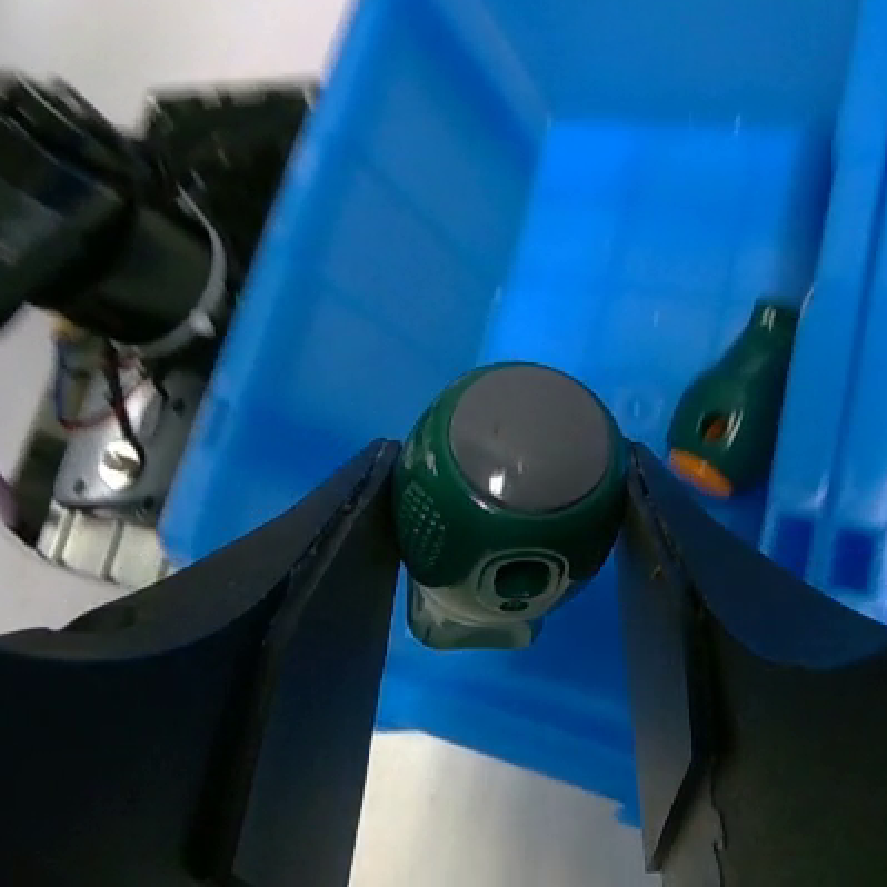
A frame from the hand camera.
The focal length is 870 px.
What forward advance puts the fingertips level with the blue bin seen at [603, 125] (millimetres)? Estimated 199mm.
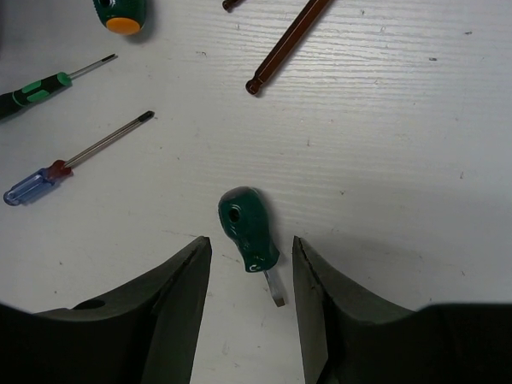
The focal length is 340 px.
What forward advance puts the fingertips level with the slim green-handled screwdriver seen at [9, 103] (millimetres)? Estimated 161mm.
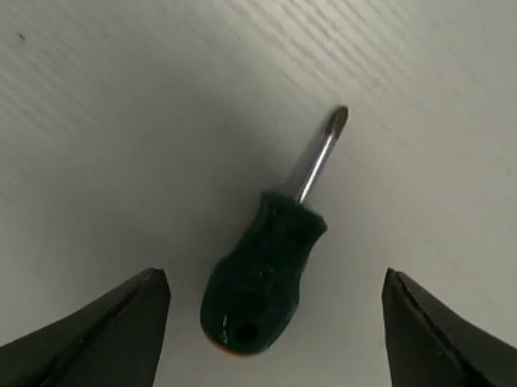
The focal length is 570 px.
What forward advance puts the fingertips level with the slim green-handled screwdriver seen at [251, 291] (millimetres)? Estimated 24mm.
